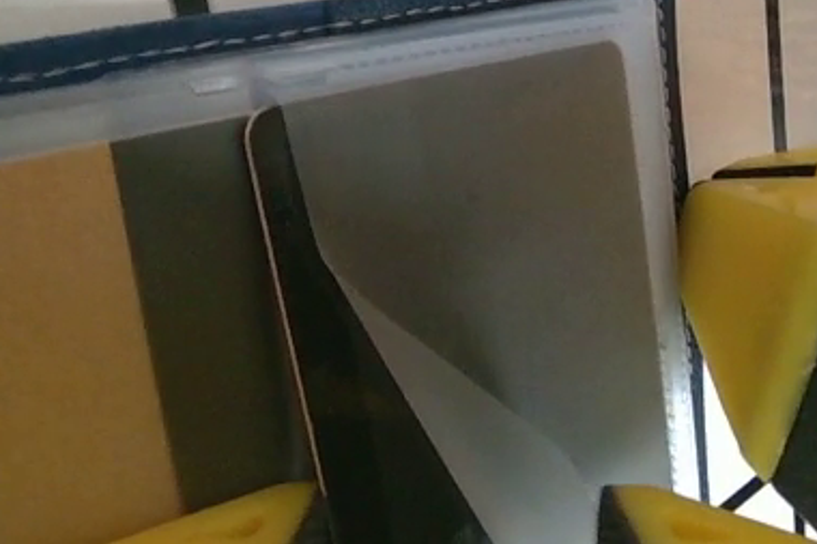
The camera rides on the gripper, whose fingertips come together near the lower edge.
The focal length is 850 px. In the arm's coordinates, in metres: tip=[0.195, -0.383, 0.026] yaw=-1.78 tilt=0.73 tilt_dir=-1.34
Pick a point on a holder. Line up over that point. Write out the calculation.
Holder: pixel (416, 11)
Going straight down, the gripper lands at: (418, 492)
Error right in the image ~ 0.006 m
Error up in the image ~ 0.055 m
Image right, in the arm's axes = (cos(yaw), sin(yaw)) = (cos(-1.78), sin(-1.78)) = (-0.208, -0.978)
Image up, in the arm's axes = (-sin(yaw), cos(yaw)) = (0.978, -0.208)
Move = error right * image right + error up * image up = 0.006 * (-0.208, -0.978) + 0.055 * (0.978, -0.208) = (0.053, -0.017) m
Target = tip + move = (0.195, -0.383) + (0.053, -0.017) = (0.248, -0.400) m
Length of the move = sqrt(0.053**2 + (-0.017)**2) = 0.056 m
Lined up to begin with (within 0.02 m)? 0.056 >= 0.02, so no
